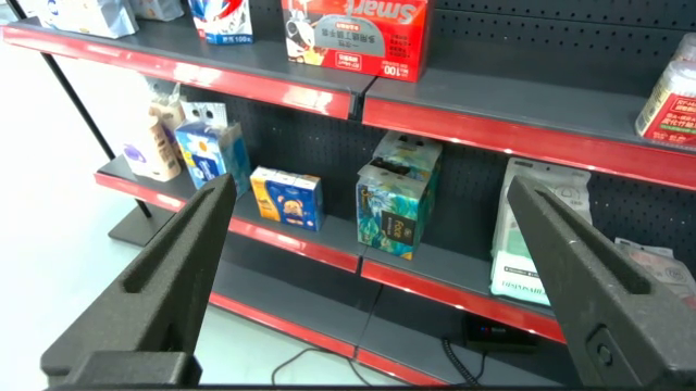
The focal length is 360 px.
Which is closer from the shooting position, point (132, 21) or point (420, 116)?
point (420, 116)

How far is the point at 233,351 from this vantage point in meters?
1.120

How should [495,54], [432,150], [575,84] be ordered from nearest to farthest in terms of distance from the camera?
[575,84] → [495,54] → [432,150]

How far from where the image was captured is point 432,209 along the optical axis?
0.855 meters

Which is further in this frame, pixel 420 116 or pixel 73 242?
pixel 73 242

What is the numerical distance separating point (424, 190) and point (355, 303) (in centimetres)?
53.9

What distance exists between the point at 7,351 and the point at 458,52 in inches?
59.16

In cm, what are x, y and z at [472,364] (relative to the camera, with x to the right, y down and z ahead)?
(33.9, 44.8, 98.2)

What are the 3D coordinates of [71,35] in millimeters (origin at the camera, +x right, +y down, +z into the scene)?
(-564, -340, 704)

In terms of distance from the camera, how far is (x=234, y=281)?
1.145m

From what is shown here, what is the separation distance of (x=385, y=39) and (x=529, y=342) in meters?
0.908

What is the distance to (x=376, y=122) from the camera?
53.4 cm

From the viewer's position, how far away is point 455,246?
2.704 ft

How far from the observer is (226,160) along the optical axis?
33.17 inches

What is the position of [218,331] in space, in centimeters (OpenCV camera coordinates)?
(-43.6, 42.5, 116.3)

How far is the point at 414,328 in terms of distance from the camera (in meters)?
1.047

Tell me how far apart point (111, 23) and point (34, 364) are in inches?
40.83

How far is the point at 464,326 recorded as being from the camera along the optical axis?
104.1 centimetres

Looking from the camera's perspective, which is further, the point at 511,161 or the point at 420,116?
the point at 511,161

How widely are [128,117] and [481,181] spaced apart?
0.893 meters

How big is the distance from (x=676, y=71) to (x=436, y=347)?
0.836 metres

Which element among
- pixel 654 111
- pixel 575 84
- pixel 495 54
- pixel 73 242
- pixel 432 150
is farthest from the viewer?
pixel 73 242

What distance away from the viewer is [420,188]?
688mm
